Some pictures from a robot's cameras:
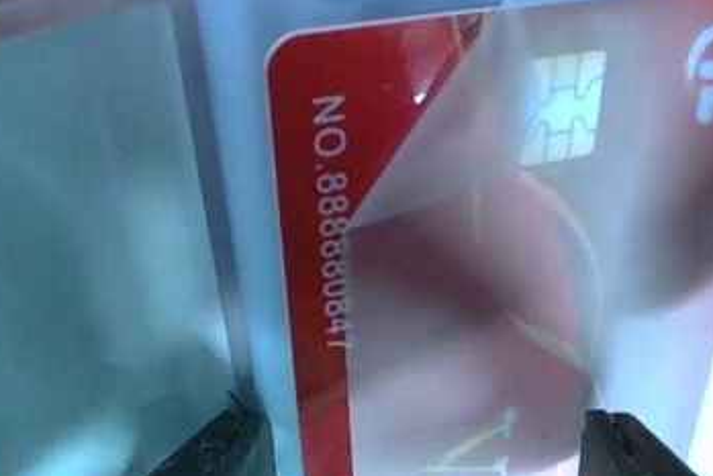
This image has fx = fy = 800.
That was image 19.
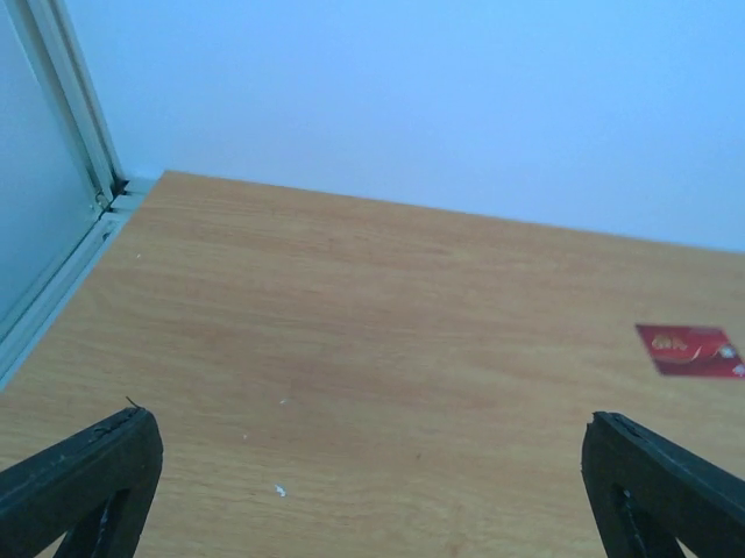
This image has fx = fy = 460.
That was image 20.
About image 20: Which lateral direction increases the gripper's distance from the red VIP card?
Left.
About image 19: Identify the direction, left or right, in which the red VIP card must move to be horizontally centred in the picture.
Left.
